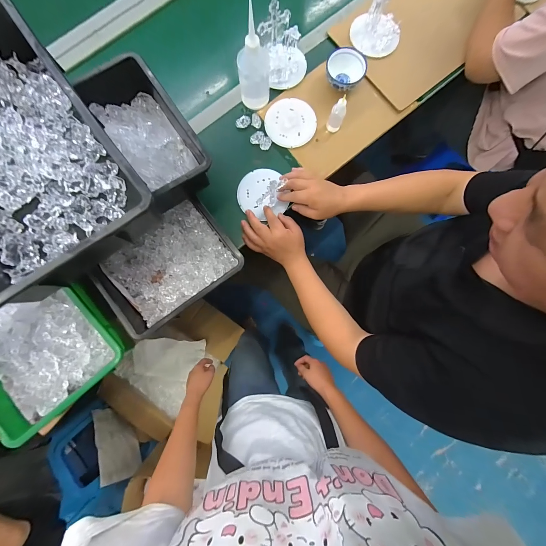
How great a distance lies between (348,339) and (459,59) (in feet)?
2.79

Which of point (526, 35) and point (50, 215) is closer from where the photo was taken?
point (50, 215)

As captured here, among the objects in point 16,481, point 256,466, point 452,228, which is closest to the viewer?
point 256,466

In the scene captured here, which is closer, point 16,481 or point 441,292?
point 441,292

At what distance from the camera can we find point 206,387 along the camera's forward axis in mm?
568

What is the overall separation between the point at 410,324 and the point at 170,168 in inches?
22.18

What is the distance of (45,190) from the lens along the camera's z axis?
0.41 metres

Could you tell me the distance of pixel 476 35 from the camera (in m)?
0.69

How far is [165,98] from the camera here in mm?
492

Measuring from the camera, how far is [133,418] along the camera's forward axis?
112.4 cm

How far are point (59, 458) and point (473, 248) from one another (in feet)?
4.51

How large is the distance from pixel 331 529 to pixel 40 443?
3.198 feet

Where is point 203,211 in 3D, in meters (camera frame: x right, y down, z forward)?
(-0.156, -0.139, 0.576)

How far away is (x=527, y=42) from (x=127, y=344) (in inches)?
45.03

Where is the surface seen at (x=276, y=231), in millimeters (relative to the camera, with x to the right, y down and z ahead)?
(7, -98, 596)

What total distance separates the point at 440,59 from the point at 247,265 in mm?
957

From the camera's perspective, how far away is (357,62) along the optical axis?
0.64 meters

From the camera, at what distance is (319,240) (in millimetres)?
1428

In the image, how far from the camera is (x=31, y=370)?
542 millimetres

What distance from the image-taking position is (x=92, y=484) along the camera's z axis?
3.076 ft

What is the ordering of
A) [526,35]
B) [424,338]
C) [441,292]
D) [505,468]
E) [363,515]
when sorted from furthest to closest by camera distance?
[505,468], [526,35], [441,292], [424,338], [363,515]

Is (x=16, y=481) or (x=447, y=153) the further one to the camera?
(x=447, y=153)

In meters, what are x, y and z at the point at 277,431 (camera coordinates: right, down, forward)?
(0.008, 0.275, 0.442)
